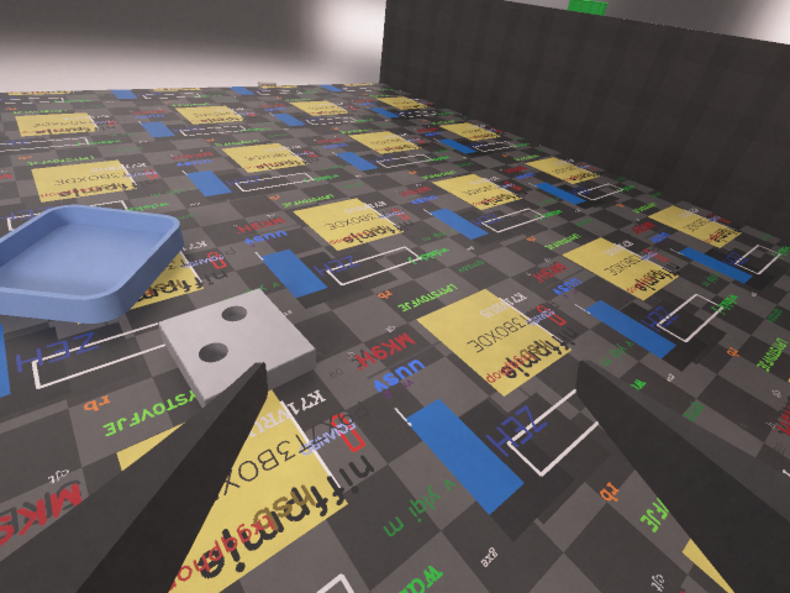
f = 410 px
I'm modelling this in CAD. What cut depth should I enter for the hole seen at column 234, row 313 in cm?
0.7 cm
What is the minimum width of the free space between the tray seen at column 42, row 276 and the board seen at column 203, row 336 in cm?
3.8 cm
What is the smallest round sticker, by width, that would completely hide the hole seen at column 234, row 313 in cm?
1.4 cm
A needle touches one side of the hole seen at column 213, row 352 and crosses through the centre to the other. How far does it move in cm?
1.4 cm
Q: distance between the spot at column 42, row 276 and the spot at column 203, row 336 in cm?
13.3 cm
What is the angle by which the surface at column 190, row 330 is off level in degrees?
0°
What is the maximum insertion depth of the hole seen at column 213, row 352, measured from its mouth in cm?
0.9 cm
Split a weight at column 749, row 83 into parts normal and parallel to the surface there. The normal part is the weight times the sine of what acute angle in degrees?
0°
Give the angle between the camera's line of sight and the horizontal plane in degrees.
37°
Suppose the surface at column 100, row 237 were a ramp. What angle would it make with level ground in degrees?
0°
